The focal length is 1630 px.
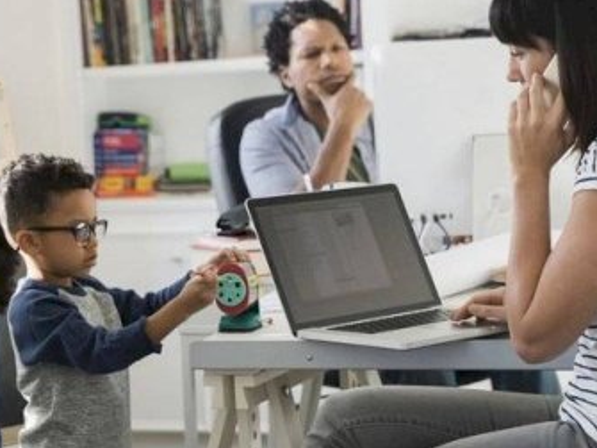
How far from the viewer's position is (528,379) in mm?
3785

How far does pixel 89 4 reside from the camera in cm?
522

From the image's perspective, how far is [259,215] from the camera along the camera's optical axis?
2.55m

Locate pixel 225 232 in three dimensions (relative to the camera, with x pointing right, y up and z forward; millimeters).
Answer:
(-163, -20, 3645)

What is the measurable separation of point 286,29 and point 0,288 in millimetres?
1315

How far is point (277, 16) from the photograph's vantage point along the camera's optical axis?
4.49 m

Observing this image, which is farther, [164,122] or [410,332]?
[164,122]

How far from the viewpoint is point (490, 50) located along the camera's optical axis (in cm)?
461

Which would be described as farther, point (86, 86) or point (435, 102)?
point (86, 86)

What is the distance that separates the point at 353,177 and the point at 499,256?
146 cm

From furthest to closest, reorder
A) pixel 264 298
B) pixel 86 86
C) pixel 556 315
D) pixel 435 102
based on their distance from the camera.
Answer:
pixel 86 86
pixel 435 102
pixel 264 298
pixel 556 315

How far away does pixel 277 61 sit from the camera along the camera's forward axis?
4423 millimetres

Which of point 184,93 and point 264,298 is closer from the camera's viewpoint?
point 264,298

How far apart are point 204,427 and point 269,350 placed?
2705 mm

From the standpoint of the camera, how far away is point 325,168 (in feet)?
13.7

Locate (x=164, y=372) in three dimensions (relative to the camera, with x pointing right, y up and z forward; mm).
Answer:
(-416, -461, 5104)

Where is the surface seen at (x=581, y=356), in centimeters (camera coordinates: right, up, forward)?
(38, -18, 218)

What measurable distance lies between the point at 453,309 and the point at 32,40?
2809mm

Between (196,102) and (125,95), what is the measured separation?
0.25m

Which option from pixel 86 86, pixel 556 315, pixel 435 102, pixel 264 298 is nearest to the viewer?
pixel 556 315

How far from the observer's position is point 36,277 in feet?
9.38

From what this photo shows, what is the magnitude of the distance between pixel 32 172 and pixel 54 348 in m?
0.34

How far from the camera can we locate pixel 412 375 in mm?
3923
